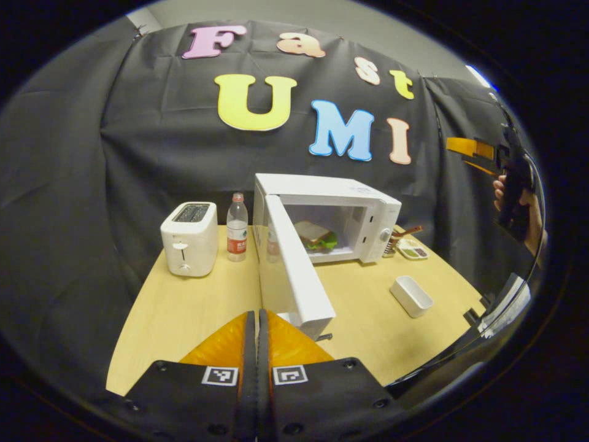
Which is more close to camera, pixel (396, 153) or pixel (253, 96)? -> Pixel (253, 96).
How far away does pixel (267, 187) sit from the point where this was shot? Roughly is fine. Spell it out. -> Five hundred twenty-five millimetres.
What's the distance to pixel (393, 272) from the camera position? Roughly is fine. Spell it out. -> Six hundred sixty-four millimetres.
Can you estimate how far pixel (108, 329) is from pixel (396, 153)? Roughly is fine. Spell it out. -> One thousand seven hundred eighty-one millimetres.
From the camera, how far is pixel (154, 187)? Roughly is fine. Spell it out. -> Six hundred forty-one millimetres.
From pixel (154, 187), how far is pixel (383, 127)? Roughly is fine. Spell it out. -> One thousand one hundred seventy-one millimetres.
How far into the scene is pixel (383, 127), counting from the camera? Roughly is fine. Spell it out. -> Eight hundred seventy-nine millimetres.
